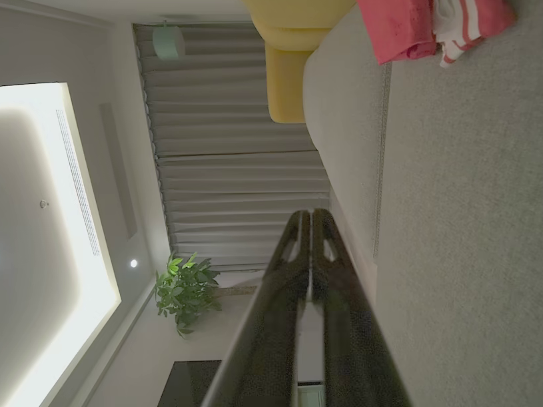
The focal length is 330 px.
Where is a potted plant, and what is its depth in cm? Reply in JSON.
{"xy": [184, 289], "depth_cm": 319.6}
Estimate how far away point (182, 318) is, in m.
3.153
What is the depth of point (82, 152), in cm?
258.6
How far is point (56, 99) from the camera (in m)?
2.328
